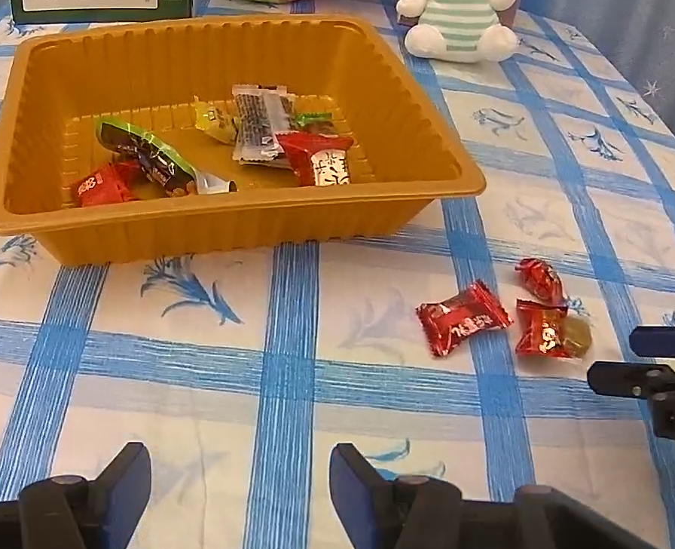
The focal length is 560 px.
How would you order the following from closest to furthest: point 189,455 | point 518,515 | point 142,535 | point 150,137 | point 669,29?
point 518,515, point 142,535, point 189,455, point 150,137, point 669,29

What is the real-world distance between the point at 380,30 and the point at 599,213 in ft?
1.032

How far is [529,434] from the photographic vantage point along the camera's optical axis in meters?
0.282

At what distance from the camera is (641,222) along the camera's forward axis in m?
0.436

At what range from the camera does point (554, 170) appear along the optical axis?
455mm

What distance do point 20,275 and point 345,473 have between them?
253mm

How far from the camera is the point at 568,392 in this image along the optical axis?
0.306 m

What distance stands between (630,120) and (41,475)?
64.4cm

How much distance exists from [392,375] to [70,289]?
0.184 metres

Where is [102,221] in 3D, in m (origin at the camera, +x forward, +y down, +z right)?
(0.246, -0.026, -0.109)

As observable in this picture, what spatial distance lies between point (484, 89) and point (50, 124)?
1.303 feet

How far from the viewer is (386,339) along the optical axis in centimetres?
30.7

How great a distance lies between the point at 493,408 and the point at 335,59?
294 millimetres

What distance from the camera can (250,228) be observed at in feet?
1.015

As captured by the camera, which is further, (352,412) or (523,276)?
(523,276)

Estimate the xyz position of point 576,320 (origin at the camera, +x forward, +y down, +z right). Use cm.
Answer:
(32.8, 2.6, 15.0)

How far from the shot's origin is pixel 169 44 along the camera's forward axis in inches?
15.10

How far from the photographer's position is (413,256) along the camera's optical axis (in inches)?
13.95

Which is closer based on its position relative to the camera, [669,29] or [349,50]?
[349,50]

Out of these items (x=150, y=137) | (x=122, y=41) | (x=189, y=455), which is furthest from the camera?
(x=122, y=41)

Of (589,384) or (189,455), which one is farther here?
(589,384)

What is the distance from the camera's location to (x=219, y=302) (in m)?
0.303

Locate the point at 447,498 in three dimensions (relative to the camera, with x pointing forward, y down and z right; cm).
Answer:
(9.1, 3.8, 2.0)
